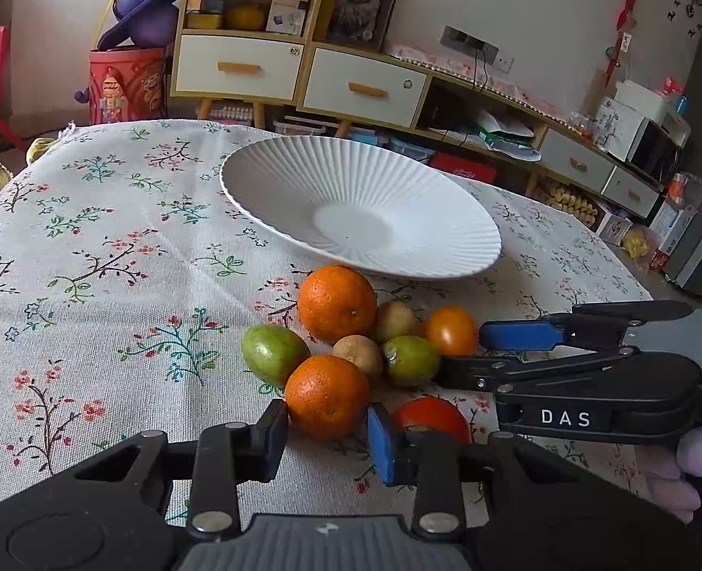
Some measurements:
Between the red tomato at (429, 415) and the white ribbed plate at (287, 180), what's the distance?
The straight-line distance between the red tomato at (429, 415) and the white ribbed plate at (287, 180) is 21.9 cm.
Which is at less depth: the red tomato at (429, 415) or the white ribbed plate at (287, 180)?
Between the red tomato at (429, 415) and the white ribbed plate at (287, 180), the one more in the foreground is the red tomato.
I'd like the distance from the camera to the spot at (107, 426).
From the viewpoint of this photo, the spot at (107, 426) is 12.9 cm away.
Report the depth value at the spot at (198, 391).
In this image, the depth of the spot at (198, 391) is roughly 15.8 cm.
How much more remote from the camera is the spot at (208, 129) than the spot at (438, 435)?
The depth of the spot at (208, 129) exceeds that of the spot at (438, 435) by 27.3 cm.
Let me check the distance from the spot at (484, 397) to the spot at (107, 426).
Straight-line distance, the spot at (484, 397) to the spot at (107, 426): 19.4 cm.
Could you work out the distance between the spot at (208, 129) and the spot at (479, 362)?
The estimated distance from the spot at (479, 362) to the spot at (208, 129) is 35.3 cm.
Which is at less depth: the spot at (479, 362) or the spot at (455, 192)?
Comparing the spot at (479, 362) and the spot at (455, 192), the smaller distance from the camera belongs to the spot at (479, 362).
